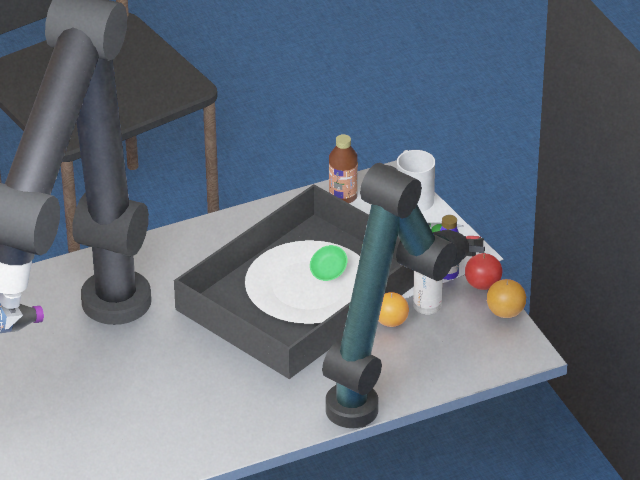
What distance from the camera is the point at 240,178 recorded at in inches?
251.62

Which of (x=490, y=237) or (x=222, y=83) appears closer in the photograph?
(x=490, y=237)

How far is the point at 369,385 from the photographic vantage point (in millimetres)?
4663

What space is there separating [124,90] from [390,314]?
127.2 centimetres

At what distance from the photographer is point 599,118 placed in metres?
5.182

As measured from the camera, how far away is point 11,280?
4.364 m

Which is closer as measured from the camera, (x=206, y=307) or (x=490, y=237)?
(x=206, y=307)

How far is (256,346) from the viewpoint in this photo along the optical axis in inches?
190.08

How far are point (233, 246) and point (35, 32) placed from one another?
6.735 feet

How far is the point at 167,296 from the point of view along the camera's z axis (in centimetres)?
499.5

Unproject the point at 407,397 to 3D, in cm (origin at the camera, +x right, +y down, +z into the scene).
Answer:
(16.3, 29.3, 476.7)

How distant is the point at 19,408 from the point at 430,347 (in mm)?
785

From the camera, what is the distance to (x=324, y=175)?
6.398 meters

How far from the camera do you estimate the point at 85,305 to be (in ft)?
16.190

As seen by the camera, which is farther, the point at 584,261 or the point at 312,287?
the point at 584,261

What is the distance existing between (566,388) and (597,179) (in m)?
0.637

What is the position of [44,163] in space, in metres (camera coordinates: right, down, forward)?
(-0.468, -0.130, 4.351)
